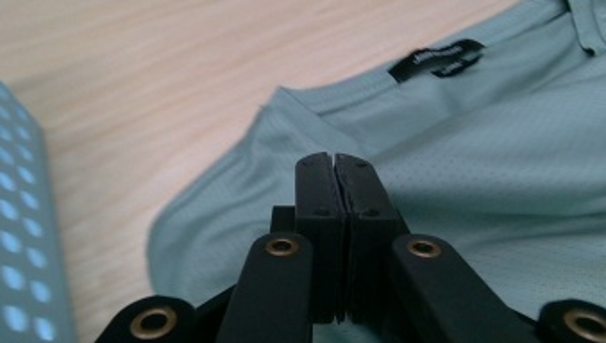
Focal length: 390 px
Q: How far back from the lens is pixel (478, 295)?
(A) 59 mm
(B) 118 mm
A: (A)
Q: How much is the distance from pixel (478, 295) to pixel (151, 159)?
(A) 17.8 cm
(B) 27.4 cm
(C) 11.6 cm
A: (A)
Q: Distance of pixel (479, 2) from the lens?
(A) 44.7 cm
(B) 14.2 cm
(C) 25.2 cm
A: (C)
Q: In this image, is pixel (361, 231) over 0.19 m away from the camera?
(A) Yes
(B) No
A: (B)
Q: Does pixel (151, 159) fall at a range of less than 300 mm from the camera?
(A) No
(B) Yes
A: (B)
